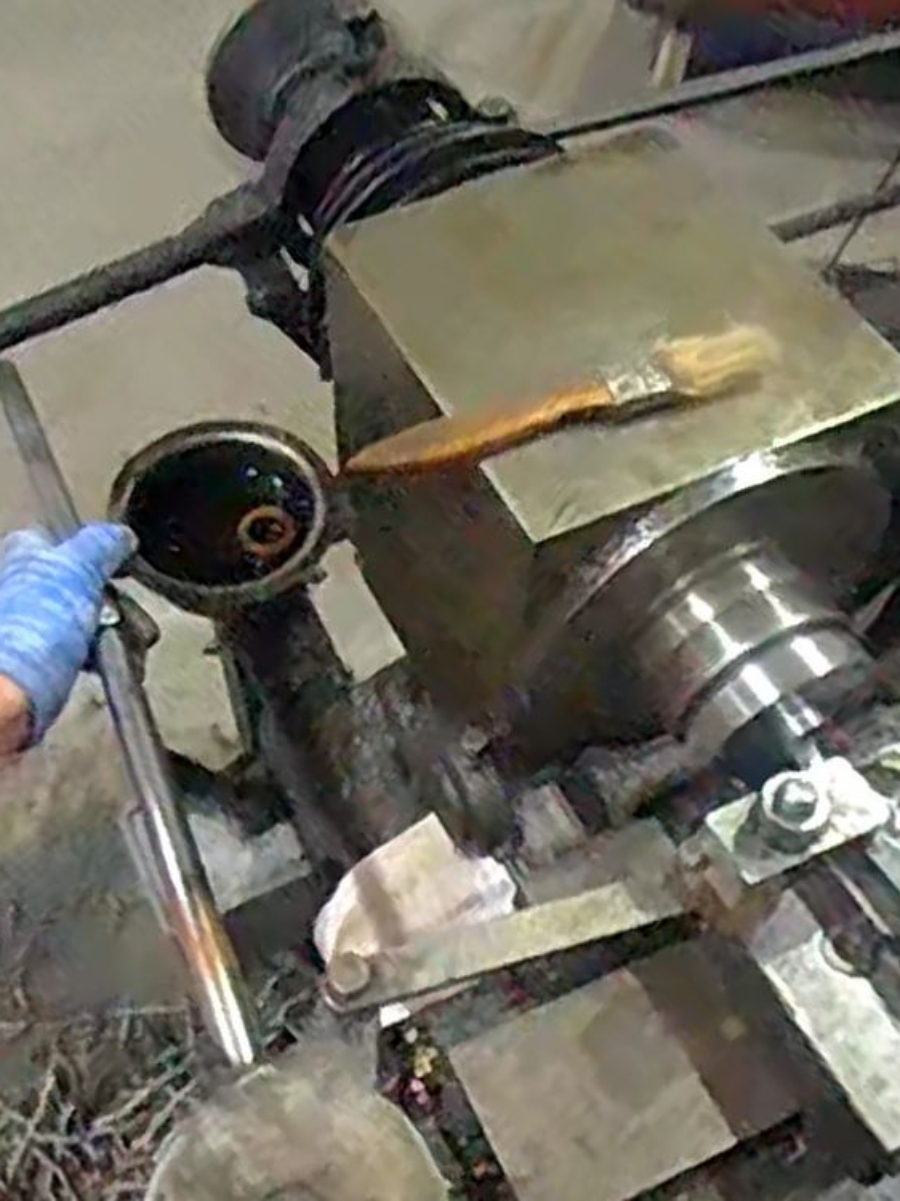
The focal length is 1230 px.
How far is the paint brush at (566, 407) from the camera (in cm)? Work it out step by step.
Opposite edges: (342, 464), (780, 349)
True span across the view ≈ 15.4 cm
Span in pixels = √((780 - 342)² + (464 - 349)²) = 453 px
Depth = focal length × true span / span in pixels = 1230 × 15.4 / 453 = 41.8 cm
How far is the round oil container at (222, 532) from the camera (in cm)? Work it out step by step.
Opposite edges: (108, 514), (335, 514)
True span across the view ≈ 13.6 cm
Span in pixels = 335 - 108 = 227 px
Depth = focal length × true span / span in pixels = 1230 × 13.6 / 227 = 73.7 cm
